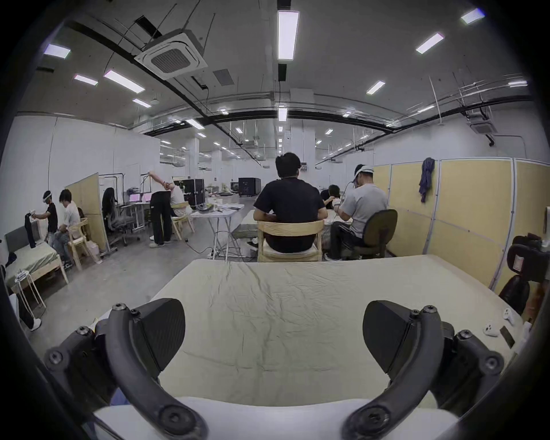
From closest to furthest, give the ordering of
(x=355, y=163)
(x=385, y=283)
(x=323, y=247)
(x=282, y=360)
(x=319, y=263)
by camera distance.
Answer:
(x=282, y=360), (x=385, y=283), (x=319, y=263), (x=323, y=247), (x=355, y=163)

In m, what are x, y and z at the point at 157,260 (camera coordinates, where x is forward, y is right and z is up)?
(1.880, -1.679, -0.565)

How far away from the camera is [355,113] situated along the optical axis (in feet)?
18.14

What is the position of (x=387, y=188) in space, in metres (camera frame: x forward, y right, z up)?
(2.185, 1.802, 0.521)

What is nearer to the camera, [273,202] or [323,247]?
[273,202]

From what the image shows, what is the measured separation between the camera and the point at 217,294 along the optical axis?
0.69 m

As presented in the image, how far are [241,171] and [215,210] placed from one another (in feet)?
22.45

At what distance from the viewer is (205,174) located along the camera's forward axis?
743.8 centimetres

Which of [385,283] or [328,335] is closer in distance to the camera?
[328,335]

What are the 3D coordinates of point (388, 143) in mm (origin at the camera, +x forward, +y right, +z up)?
(6514, 5877, 4022)

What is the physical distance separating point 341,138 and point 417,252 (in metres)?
7.57

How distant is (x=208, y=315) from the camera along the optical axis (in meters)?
0.55

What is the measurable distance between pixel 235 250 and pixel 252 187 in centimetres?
656.5

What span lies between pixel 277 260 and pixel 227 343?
0.89 meters

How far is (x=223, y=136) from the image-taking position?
7070 mm

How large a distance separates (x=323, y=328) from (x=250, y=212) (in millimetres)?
2317

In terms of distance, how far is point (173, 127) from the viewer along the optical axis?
205.91 inches

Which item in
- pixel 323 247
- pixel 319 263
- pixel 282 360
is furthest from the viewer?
pixel 323 247

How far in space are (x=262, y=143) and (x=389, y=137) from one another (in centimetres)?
663.0

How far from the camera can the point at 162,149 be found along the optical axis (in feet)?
19.33

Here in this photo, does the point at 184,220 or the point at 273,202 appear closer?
the point at 273,202

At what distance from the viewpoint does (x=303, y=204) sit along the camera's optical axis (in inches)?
46.48

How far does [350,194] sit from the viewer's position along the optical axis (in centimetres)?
149.2
